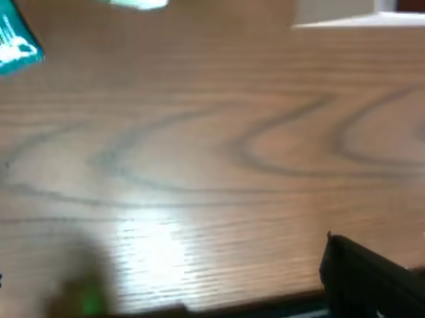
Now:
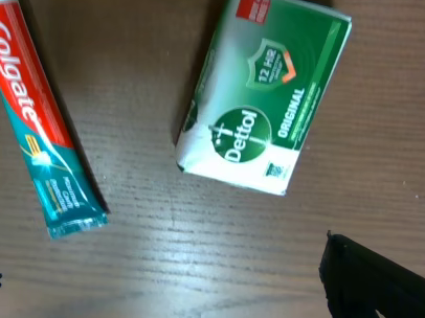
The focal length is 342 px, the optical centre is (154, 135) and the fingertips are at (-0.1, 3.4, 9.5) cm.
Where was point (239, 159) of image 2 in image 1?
out of view
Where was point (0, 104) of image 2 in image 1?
out of view
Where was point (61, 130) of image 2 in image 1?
out of view
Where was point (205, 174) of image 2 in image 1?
out of view
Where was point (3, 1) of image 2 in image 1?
out of view
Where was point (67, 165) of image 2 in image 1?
[3, 4]
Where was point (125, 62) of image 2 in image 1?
out of view
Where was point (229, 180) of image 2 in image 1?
out of view
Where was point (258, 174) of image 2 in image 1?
out of view
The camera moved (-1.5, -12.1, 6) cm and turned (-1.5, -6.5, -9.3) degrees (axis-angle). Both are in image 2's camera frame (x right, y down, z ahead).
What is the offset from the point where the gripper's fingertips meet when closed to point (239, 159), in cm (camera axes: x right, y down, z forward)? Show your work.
Same point in image 1: out of view, so can't triangulate
Depth by eye ≈ 15.8 cm
Right of the camera = (x - centre x) · depth / focal length = (239 - 154) · 15.8 / 342 = 3.9 cm
Down from the camera = (y - centre y) · depth / focal length = (159 - 135) · 15.8 / 342 = 1.1 cm
From the fingertips = (right, down, depth) - fingertips = (3.9, 1.1, 15.8) - (-0.1, 3.4, 9.5) = (4.0, -2.3, 6.3) cm
If I closed now, would that point be between the fingertips? no
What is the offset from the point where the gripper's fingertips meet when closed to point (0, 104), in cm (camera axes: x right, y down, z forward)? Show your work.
Same point in image 1: out of view, so can't triangulate
Depth by eye ≈ 17.6 cm
Right of the camera = (x - centre x) · depth / focal length = (0 - 154) · 17.6 / 342 = -7.9 cm
Down from the camera = (y - centre y) · depth / focal length = (104 - 135) · 17.6 / 342 = -1.6 cm
From the fingertips = (right, down, depth) - fingertips = (-7.9, -1.6, 17.6) - (-0.1, 3.4, 9.5) = (-7.8, -5.0, 8.1) cm
If I closed now, would that point be between the fingertips? no
